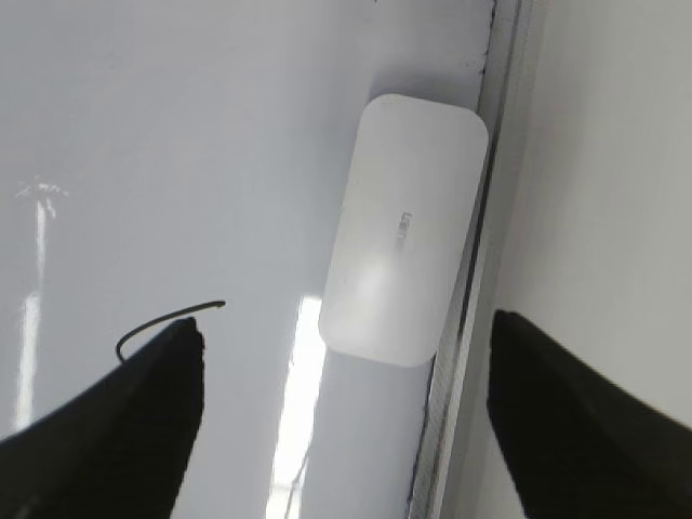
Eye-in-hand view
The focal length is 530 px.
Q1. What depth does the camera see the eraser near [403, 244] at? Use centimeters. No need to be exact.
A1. about 28 cm

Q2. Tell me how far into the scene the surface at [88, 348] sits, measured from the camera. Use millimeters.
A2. about 301 mm

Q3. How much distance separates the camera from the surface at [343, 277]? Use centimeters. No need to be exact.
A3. about 28 cm

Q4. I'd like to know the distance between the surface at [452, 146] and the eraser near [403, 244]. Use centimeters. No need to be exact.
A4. about 6 cm

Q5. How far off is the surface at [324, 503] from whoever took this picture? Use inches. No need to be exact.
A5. about 12 in

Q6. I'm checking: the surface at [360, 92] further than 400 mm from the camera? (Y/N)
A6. N

